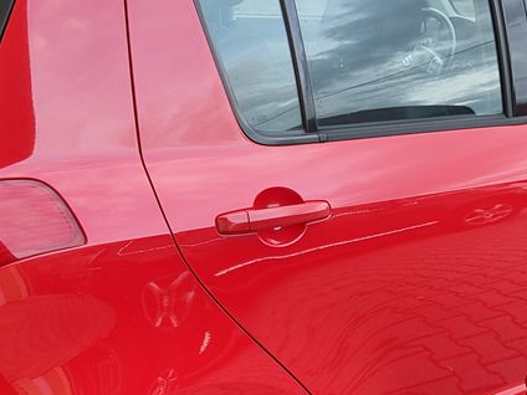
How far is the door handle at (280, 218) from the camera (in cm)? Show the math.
Endpoints: (215, 226), (330, 208)
True span ≈ 18.8 cm
Span in the image = √((330 - 215)² + (226 - 208)²) = 116 px
Focal length ≈ 850 px
Distance from the camera = focal length · true span / span in the image = 850 · 18.8 / 116 = 137.8 cm
